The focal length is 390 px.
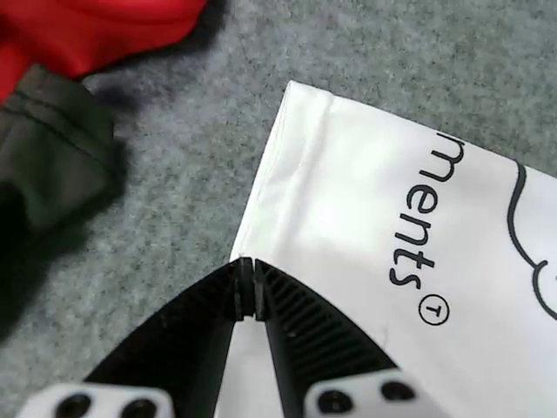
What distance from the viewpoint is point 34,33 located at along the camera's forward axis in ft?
0.46

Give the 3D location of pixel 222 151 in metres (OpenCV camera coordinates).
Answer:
(-0.018, -0.021, 0.160)

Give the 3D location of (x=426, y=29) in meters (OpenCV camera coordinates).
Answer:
(0.070, -0.076, 0.174)

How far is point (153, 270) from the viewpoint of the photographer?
0.505 feet

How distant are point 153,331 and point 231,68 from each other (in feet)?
0.37

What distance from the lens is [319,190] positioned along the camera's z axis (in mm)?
152

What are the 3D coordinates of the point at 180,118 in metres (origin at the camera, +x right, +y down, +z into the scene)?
(-0.035, -0.034, 0.161)

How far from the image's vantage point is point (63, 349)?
14.9 cm

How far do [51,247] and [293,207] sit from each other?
9.4 centimetres

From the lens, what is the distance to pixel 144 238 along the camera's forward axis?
0.15 metres

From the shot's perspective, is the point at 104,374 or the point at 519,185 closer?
the point at 104,374

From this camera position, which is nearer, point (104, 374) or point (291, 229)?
point (104, 374)

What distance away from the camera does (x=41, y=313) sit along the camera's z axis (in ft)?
0.49

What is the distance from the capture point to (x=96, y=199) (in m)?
0.16

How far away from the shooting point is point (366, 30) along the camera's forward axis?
0.17 m

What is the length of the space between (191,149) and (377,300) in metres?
0.09

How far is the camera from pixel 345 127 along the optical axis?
0.16 m

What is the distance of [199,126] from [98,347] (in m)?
0.09

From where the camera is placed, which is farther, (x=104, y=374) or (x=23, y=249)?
(x=23, y=249)

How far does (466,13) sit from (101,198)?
175 millimetres

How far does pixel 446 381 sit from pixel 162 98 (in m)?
0.15
